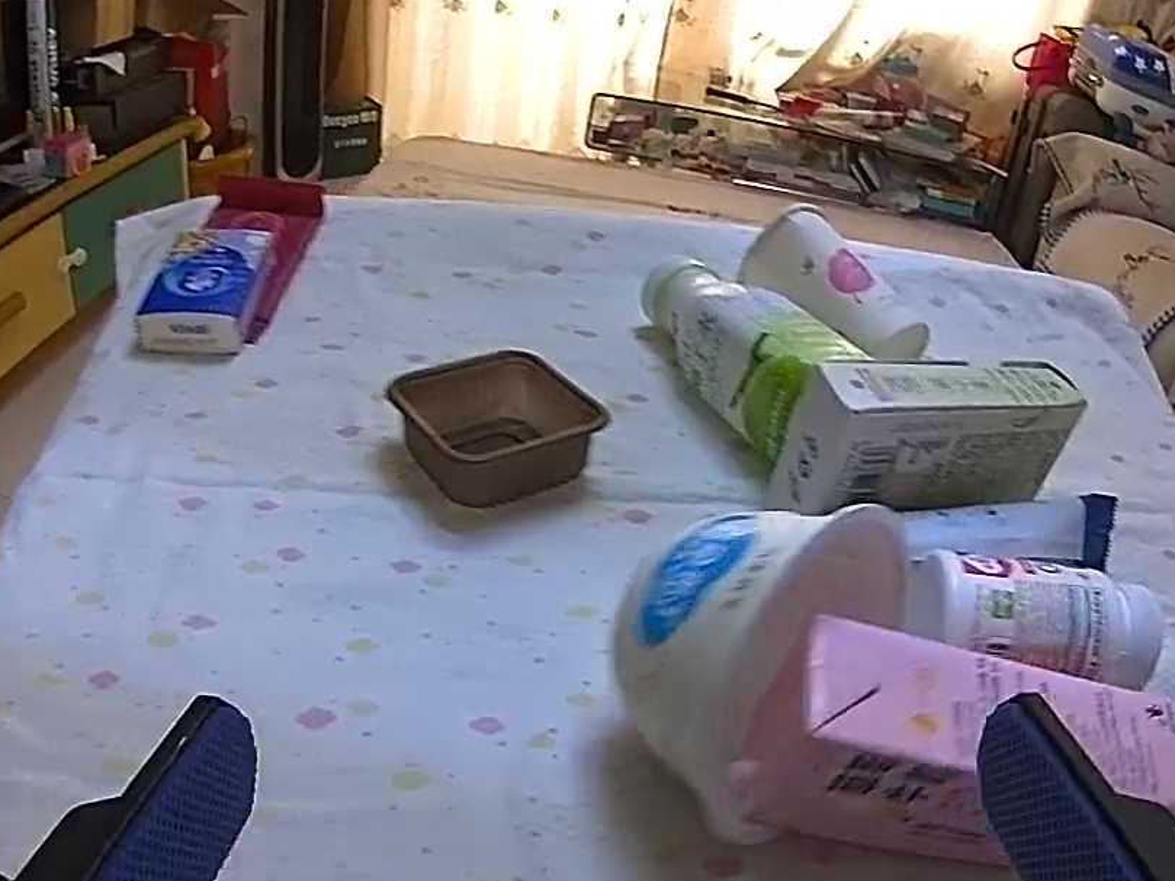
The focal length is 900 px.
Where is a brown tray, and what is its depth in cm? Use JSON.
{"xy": [506, 456], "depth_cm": 31.6}
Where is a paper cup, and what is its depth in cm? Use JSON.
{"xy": [803, 259], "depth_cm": 40.8}
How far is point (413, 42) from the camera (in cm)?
262.2
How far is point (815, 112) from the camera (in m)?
2.476
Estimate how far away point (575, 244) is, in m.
0.499
